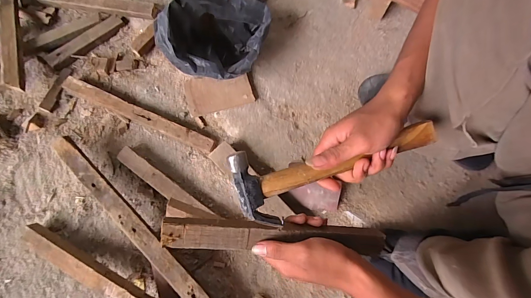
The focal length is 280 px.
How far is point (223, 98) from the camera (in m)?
0.57
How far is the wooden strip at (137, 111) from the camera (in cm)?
55.8
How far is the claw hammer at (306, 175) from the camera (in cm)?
32.8
